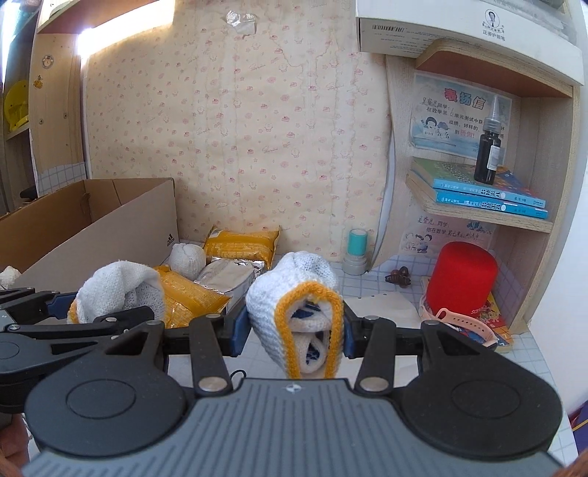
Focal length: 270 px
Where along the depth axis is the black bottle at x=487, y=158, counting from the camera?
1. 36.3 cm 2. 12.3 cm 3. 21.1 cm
3.
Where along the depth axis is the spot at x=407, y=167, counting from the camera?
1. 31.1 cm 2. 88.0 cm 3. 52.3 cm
1.
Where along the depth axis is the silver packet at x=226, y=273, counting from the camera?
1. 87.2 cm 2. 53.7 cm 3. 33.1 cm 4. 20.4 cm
3.
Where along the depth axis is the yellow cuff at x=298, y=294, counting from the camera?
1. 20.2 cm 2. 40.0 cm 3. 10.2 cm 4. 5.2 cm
3.
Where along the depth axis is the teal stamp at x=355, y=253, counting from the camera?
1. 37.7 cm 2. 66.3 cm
1.
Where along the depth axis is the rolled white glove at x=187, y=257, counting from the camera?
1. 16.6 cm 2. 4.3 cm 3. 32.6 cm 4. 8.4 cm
3.
